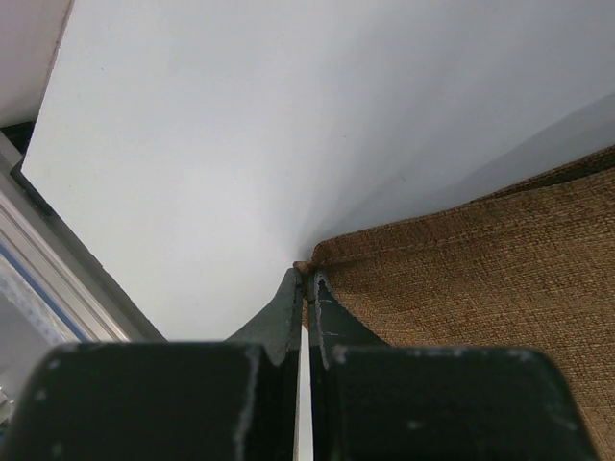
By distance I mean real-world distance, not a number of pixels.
The segment joining the point at (198,242) and the point at (184,186) has a length of 1.1 inches.
The segment joining the point at (74,222) and the point at (486,157) has a length of 8.7 inches.
The segment joining the point at (92,225) and the point at (556,304) has a length of 8.7 inches.
